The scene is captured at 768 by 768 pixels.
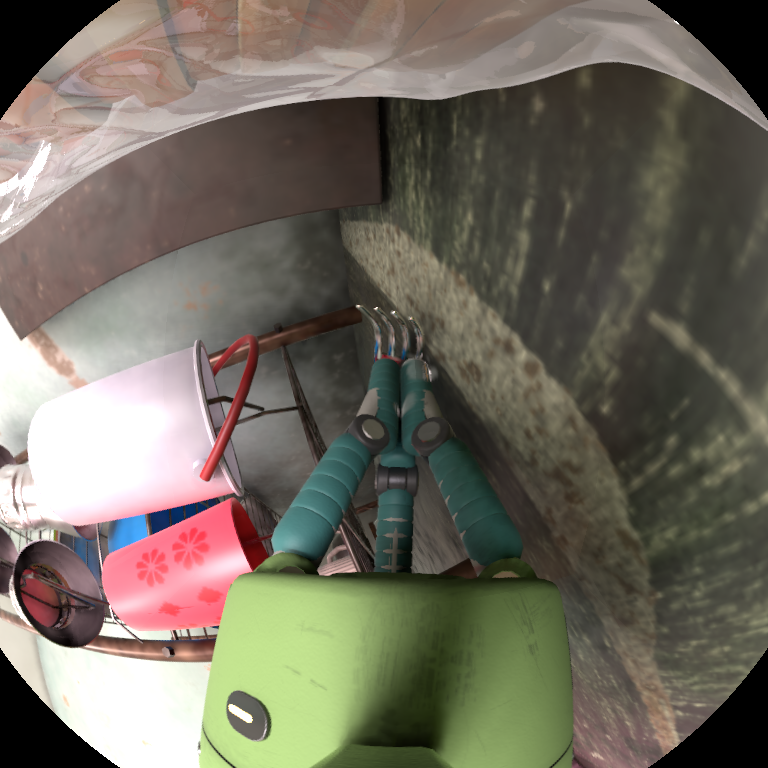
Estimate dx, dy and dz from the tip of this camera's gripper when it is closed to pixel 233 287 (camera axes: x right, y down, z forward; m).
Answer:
(-0.125, -0.078, 0.059)

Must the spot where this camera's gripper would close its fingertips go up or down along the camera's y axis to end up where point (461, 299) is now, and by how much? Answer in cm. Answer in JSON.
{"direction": "up", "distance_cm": 3.0}

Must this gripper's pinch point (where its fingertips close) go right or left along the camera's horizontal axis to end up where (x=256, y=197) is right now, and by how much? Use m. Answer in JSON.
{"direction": "left", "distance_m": 0.062}

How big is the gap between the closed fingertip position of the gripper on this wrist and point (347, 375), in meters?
0.19

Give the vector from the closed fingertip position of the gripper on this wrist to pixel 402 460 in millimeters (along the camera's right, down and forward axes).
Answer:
(0, 26, -27)

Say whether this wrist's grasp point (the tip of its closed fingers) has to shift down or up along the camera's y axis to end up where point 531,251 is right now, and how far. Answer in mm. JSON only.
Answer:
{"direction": "up", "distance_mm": 33}

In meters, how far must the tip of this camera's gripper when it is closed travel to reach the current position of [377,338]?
0.03

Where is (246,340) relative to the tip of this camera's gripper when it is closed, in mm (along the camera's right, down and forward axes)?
(-78, -25, 2)

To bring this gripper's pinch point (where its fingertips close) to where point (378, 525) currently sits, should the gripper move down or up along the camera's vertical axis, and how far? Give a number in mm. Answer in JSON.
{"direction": "down", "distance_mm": 51}

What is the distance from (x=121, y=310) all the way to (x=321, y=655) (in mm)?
255

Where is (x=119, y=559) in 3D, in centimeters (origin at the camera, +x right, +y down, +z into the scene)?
(-12.7, 8.4, 7.2)

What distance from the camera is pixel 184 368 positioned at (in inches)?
3.87

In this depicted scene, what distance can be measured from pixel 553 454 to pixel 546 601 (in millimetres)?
45

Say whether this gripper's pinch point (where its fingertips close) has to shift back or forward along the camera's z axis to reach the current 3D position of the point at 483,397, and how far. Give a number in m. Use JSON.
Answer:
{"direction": "back", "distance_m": 0.033}

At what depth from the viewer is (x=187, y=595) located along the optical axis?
0.07m

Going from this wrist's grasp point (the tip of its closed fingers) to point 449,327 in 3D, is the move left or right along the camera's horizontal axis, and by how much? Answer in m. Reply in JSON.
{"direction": "right", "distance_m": 0.017}

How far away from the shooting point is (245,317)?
212 mm

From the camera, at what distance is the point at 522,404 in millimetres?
77

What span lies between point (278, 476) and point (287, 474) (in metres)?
0.01

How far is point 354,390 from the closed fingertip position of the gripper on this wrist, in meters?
0.21
